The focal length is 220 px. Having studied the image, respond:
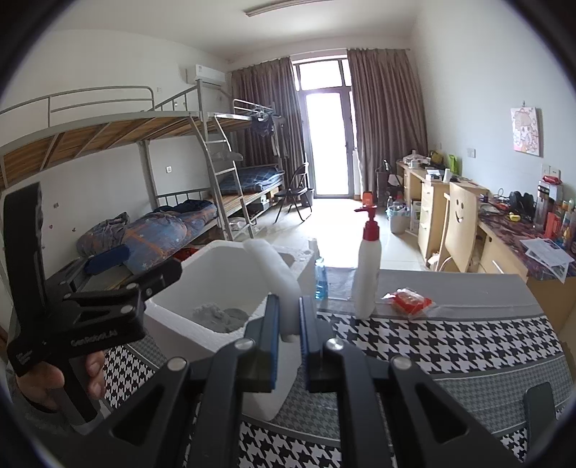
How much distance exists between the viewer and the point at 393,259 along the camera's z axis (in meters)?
1.901

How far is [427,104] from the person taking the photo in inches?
92.36

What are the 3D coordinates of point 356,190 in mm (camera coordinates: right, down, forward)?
(1203, -960, 3680)

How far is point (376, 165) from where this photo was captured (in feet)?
10.608

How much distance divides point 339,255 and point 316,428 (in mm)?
1945

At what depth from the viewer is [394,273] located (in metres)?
0.473

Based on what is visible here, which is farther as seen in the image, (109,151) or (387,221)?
(387,221)

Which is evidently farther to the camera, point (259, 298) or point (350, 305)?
point (350, 305)

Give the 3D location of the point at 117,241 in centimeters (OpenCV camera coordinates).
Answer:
(-135.0, -3.0, 135.8)

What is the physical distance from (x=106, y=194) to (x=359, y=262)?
245.4 centimetres

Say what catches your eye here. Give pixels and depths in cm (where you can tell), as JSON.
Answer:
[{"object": "small blue bottle", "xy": [320, 277]}, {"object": "red packet", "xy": [410, 299], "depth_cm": 35.4}, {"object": "white foam sheet", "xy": [274, 270], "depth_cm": 14.0}]

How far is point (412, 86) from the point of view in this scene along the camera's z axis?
2.425m

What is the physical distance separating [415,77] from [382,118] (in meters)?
1.033

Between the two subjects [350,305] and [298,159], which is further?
[298,159]

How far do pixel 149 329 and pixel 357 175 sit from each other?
3852 millimetres

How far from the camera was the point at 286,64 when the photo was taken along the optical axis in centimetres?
286.8

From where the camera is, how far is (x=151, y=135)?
6.057 feet

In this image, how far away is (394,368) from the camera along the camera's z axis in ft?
0.205
